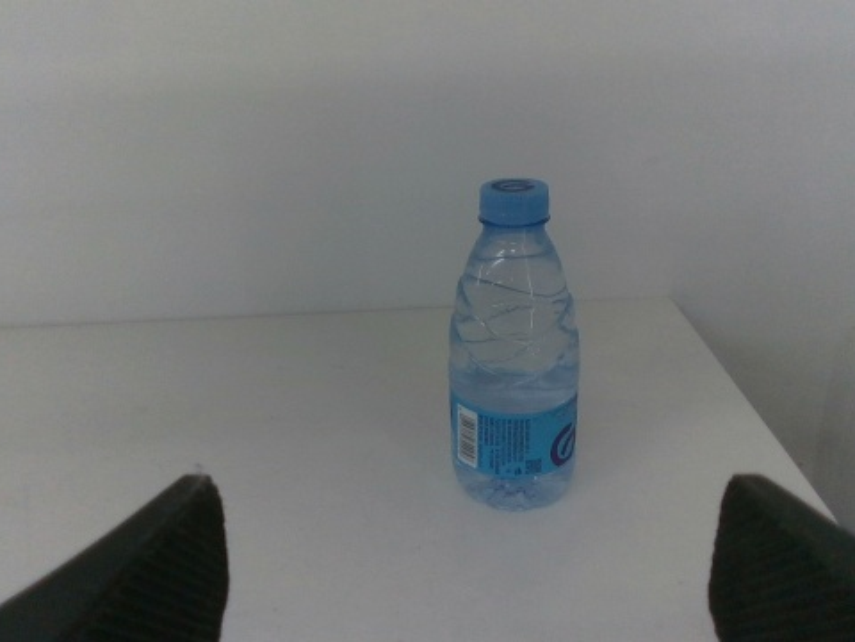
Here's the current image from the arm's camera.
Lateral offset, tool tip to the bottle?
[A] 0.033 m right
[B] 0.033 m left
A
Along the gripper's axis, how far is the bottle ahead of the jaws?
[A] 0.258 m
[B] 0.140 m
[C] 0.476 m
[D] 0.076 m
A
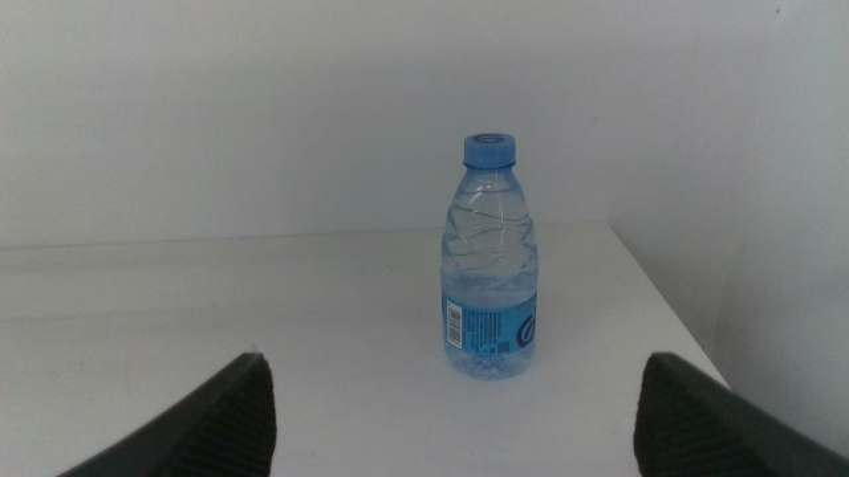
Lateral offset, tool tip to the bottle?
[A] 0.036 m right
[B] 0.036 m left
A
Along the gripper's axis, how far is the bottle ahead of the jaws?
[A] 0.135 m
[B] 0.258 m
B
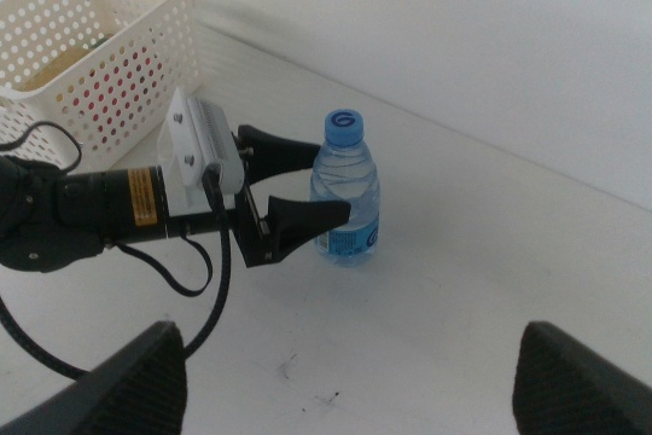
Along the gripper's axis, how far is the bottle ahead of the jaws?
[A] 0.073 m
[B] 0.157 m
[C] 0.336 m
C
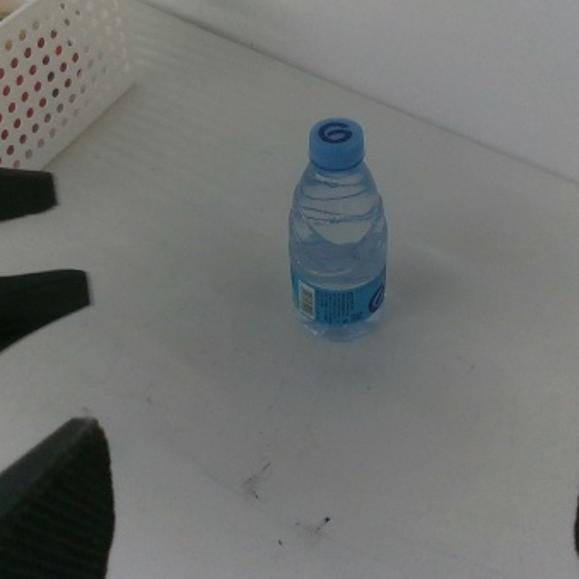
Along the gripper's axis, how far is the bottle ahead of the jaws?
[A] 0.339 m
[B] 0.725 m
A
